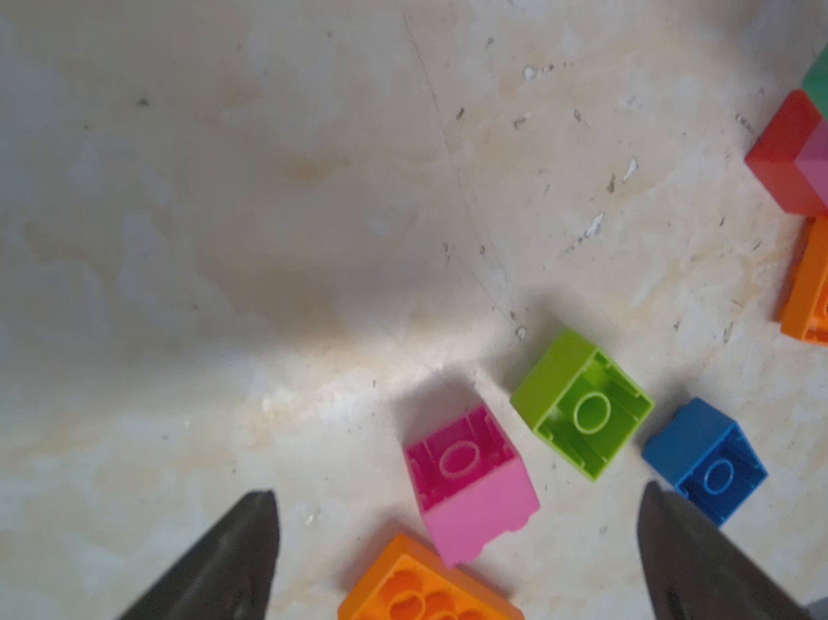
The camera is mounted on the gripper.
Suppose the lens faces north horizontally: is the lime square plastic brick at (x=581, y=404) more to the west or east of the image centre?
east
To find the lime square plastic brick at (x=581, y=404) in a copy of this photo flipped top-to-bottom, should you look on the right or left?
right
